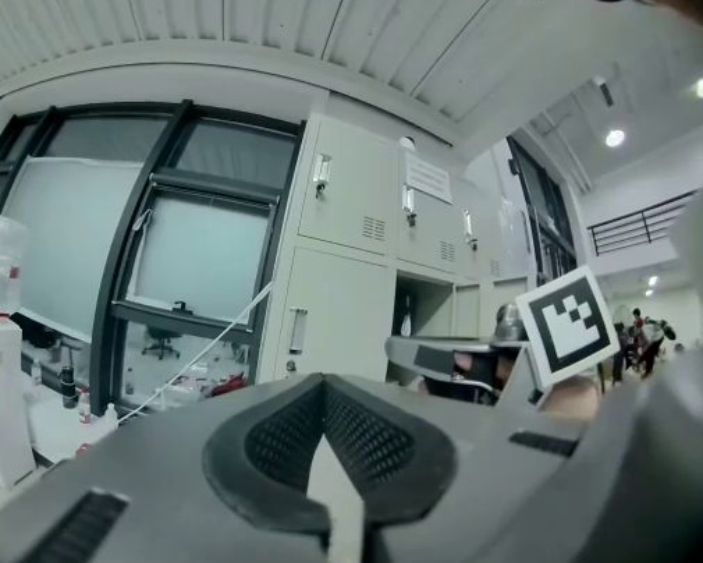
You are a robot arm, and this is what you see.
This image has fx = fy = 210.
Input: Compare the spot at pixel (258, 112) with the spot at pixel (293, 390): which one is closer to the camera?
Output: spot at pixel (293, 390)
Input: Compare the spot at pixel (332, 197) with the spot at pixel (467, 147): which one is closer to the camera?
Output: spot at pixel (332, 197)
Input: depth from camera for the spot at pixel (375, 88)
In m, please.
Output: 1.203
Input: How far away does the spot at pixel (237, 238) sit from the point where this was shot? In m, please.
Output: 1.129
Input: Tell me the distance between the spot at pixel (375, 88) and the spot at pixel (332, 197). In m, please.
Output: 1.360
